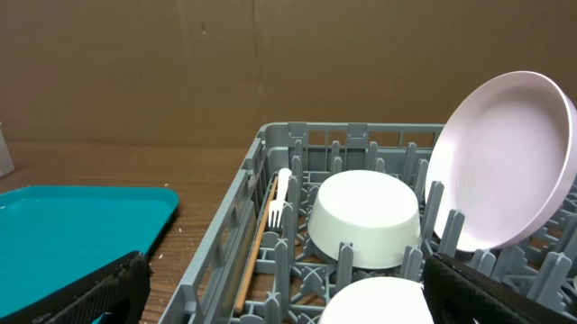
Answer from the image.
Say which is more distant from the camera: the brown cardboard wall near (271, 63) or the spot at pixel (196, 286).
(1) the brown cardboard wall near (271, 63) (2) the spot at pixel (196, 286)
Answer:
1
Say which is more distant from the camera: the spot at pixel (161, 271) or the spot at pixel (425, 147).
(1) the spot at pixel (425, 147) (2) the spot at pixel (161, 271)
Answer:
1
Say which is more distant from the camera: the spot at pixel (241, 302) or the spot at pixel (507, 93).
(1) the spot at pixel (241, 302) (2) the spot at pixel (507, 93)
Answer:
2
